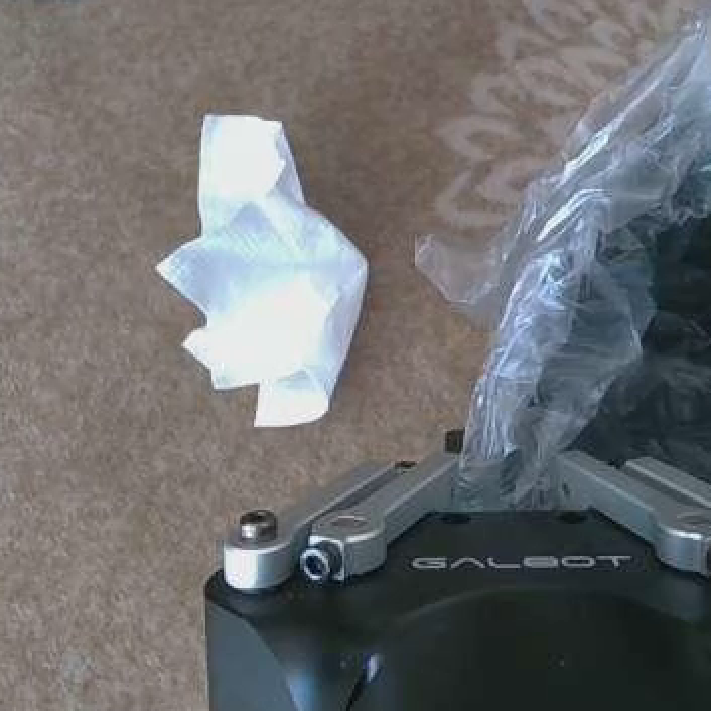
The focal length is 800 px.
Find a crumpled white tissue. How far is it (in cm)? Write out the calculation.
Position in the image: (264, 270)
Opposite edges: (181, 246), (361, 304)
Size in the image = √((361 - 181)² + (304 - 246)²) = 189 px
Actual size ≈ 11.2 cm
Depth = focal length × actual size / size in the image = 800 × 11.2 / 189 = 47.4 cm
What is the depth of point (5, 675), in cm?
40.3
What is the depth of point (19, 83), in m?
0.55
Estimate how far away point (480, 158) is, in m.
0.55
